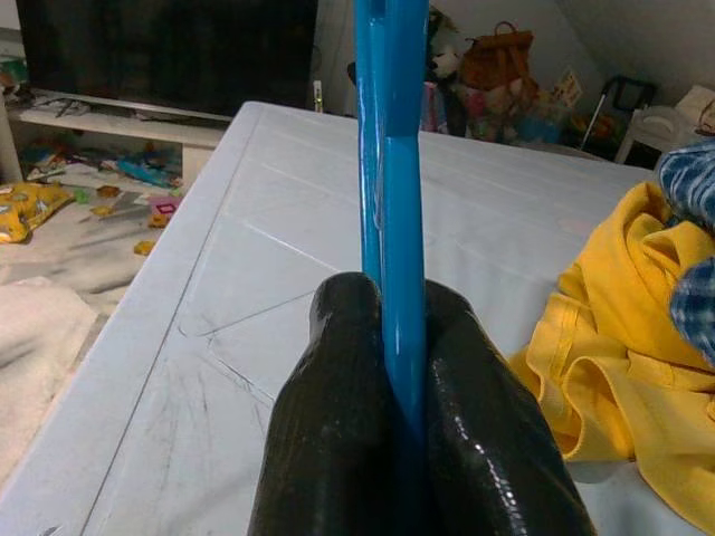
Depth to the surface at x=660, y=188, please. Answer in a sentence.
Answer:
I'd say 30.2 centimeters.
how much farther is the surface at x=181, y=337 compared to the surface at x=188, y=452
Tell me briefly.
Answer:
About 5.2 centimeters further away.
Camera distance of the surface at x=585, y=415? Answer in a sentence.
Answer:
The surface at x=585, y=415 sits about 19.4 centimeters away.
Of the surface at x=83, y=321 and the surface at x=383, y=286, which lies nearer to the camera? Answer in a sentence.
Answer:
It's the surface at x=383, y=286.
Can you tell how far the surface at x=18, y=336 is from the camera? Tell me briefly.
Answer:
Around 115.1 centimeters.
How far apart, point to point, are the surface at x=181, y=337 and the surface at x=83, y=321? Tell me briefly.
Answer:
Around 123.4 centimeters.
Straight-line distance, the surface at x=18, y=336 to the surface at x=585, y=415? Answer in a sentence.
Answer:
The distance is about 136.8 centimeters.
